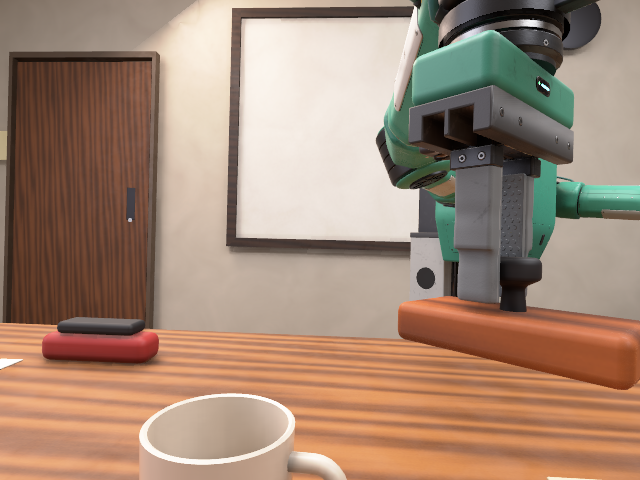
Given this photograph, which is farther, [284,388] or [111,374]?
[111,374]

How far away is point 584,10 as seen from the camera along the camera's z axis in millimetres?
2534

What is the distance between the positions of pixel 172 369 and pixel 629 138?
10.108 feet

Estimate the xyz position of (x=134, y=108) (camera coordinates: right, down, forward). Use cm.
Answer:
(-125.4, -88.9, 272.2)

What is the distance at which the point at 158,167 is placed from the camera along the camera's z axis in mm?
2779

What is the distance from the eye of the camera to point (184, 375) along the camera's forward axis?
1.993 ft

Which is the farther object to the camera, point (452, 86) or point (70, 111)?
point (70, 111)

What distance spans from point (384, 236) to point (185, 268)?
1370mm

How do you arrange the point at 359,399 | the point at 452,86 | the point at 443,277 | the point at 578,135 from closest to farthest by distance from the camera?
the point at 452,86 < the point at 359,399 < the point at 443,277 < the point at 578,135

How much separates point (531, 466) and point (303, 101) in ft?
8.47

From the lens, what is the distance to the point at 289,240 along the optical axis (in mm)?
2662

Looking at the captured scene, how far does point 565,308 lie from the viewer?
261.2 cm

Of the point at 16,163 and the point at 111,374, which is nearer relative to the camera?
the point at 111,374

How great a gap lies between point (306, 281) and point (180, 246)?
0.90 metres

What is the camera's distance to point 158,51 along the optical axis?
9.119 feet

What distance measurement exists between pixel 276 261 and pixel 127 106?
4.773ft

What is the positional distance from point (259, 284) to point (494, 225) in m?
2.59

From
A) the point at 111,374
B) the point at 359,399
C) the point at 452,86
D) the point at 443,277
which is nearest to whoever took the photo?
the point at 452,86

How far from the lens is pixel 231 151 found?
2.69 metres

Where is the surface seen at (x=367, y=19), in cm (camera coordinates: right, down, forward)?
(31.3, -145.3, 265.4)

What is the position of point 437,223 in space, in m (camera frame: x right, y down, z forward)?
(0.323, -0.045, 1.108)

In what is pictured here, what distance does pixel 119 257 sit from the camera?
272.8cm

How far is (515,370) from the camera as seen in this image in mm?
673
